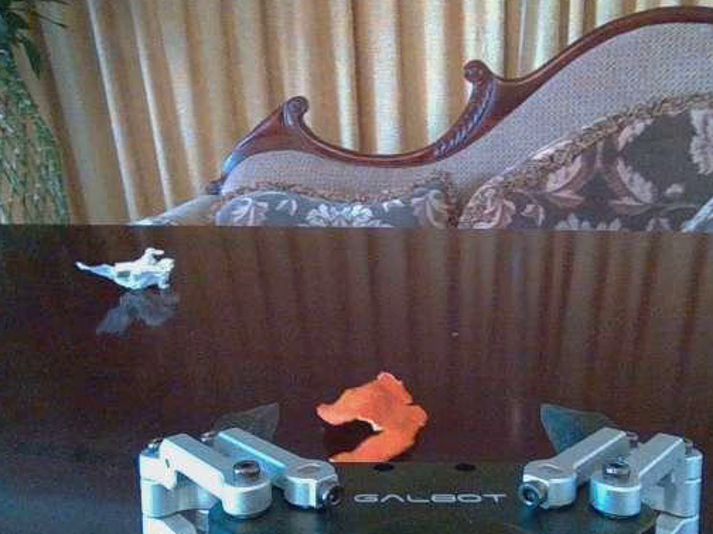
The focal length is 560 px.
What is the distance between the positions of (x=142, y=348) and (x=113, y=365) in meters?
0.021

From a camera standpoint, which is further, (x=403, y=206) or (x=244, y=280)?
(x=403, y=206)

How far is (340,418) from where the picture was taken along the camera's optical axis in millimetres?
245

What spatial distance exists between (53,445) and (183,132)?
93.20 inches

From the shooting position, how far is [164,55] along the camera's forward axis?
92.62 inches

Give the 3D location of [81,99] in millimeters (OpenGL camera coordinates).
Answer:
(-1203, 734, -2498)

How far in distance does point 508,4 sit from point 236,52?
106.9 centimetres

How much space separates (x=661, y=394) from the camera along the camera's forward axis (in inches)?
10.32

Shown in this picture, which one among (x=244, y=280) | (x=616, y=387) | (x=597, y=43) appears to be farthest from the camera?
(x=597, y=43)

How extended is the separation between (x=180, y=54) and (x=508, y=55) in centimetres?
132.3

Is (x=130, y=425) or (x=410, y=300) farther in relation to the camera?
(x=410, y=300)

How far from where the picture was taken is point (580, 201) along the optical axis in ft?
4.390

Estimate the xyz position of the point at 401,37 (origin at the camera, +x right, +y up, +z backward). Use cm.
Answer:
(16.9, 86.2, -209.4)

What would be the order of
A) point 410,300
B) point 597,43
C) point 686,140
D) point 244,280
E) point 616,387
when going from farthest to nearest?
point 597,43 > point 686,140 > point 244,280 > point 410,300 > point 616,387

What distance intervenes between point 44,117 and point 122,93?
393 mm

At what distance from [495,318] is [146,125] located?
2.428 metres

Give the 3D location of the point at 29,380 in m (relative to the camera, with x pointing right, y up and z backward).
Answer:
(-0.189, -0.066, -0.325)

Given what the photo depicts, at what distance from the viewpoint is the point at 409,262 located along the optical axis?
0.462 m

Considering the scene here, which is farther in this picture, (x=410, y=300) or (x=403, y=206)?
(x=403, y=206)

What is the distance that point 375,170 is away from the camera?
1.718 metres

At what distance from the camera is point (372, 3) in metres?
2.078

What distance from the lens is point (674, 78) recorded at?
1.393m

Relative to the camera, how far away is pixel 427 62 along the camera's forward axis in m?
2.105
